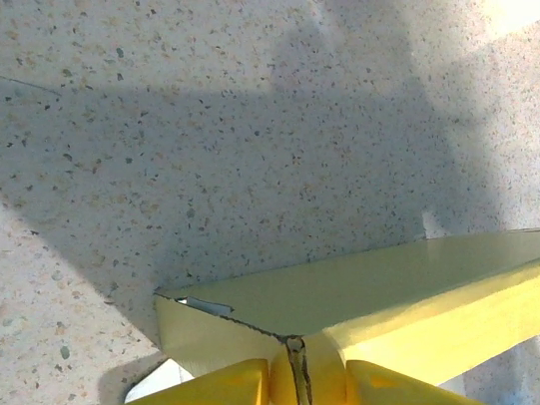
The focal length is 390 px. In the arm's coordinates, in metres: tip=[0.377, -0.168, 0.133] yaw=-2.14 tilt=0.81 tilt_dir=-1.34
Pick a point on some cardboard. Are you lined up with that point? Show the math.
Cardboard: at (424, 309)
Spot straight below the gripper: (304, 381)
Offset right in the picture ≈ 0.037 m
Offset up in the picture ≈ 0.015 m
Picture right, in the arm's axes = (cos(yaw), sin(yaw)) = (cos(-2.14), sin(-2.14)) = (-0.539, -0.842)
Picture up, in the arm's axes = (-sin(yaw), cos(yaw)) = (0.842, -0.539)
Move = offset right × picture right + offset up × picture up = 0.037 × (-0.539, -0.842) + 0.015 × (0.842, -0.539) = (-0.007, -0.039) m
New position = tip + move = (0.377, -0.168) + (-0.007, -0.039) = (0.370, -0.207) m
Distance to move = √((-0.007)² + (-0.039)²) = 0.040 m
Lined up (within 0.02 m)? 0.040 ≥ 0.02, so no
